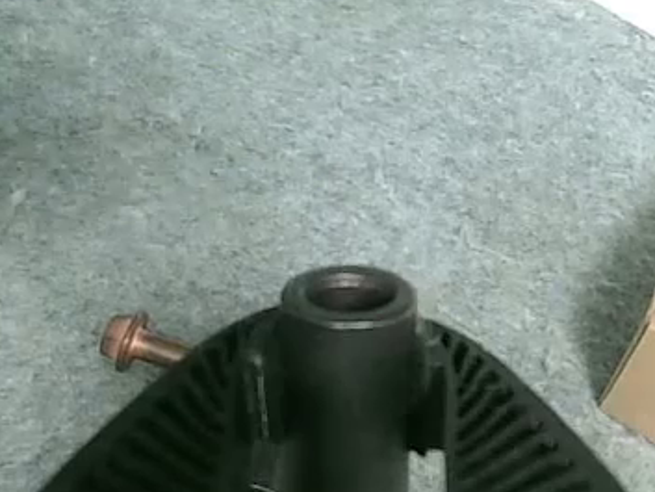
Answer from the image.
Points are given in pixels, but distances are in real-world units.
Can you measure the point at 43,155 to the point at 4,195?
~0.027 m
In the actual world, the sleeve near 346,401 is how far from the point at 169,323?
~0.200 m
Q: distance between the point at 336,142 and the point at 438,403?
~0.285 m
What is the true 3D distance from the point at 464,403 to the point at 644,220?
~0.303 m
